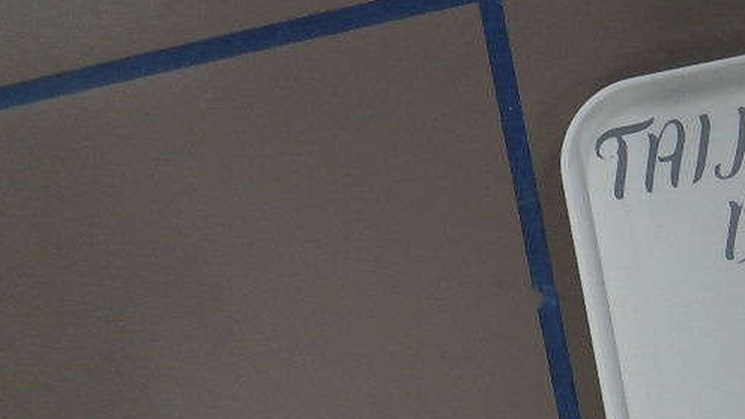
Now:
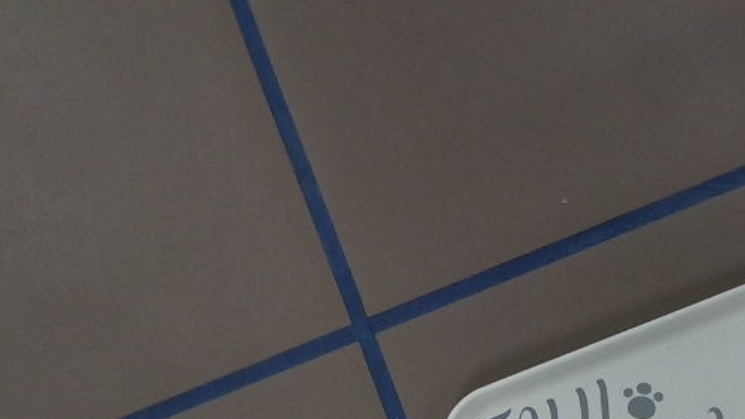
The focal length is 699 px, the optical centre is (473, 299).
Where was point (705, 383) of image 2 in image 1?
out of view
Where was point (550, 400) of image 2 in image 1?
[704, 115]
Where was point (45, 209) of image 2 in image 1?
out of view
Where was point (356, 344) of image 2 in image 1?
[476, 5]
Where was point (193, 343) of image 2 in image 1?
out of view
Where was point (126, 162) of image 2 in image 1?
out of view
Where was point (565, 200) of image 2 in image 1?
out of view
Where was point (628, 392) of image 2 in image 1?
out of view
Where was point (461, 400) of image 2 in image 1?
[597, 93]
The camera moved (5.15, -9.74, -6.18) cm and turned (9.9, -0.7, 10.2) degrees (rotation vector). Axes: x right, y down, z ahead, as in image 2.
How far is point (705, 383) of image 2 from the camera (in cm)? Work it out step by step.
Same point in image 1: out of view, so can't triangulate
Estimated depth ≈ 36.9 cm
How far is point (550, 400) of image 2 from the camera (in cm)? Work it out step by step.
Same point in image 1: (704, 115)
Lens distortion: small
Corrected for the turn = (704, 115) rotated by (-9.9, 0.7, -10.2) degrees = (681, 202)
Disparity in y = 202 − 400 = -198 px
Pixels from centre = 202 − 299 = -97 px
Depth = (focal length × move down − pixels from centre × move ahead) / disparity = (699 × (-9.74) − (-97) × (-6.18)) / (-198) = (-6808.26 − 599.46) / (-198) = -7407.72 / (-198) = 37.4 cm
